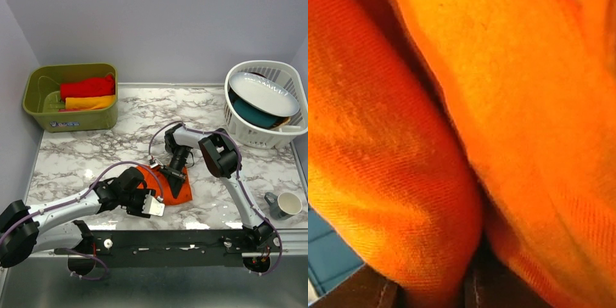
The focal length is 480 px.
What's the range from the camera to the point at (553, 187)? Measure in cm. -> The camera is 9.2 cm from the point at (553, 187).
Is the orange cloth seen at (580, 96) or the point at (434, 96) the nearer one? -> The orange cloth seen at (580, 96) sits closer.
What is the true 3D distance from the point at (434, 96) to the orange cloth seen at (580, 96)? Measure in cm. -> approx 3.3 cm
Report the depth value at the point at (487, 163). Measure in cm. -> Approximately 9.8 cm.
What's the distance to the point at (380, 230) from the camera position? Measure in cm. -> The camera is 9.6 cm from the point at (380, 230).
